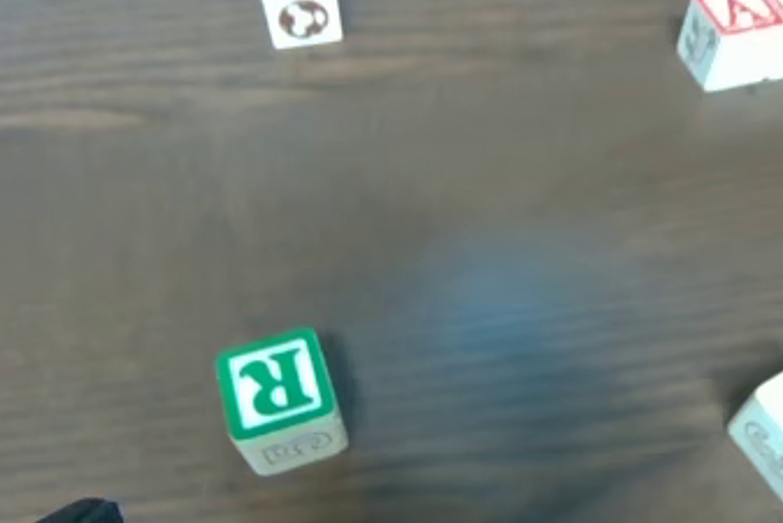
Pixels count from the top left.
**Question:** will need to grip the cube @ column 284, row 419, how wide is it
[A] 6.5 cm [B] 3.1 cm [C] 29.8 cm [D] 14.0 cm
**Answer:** B

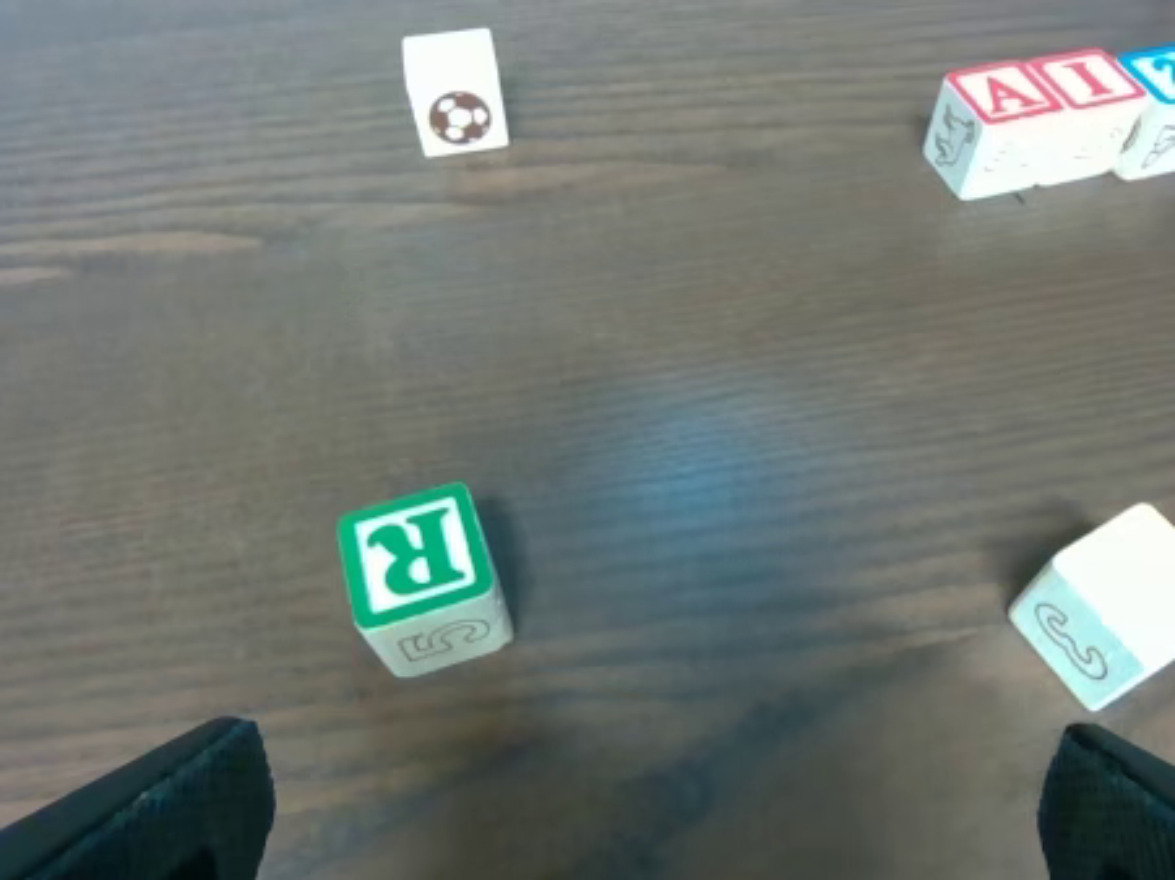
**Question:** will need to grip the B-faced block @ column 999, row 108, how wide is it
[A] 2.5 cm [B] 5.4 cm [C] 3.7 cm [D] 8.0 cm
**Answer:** C

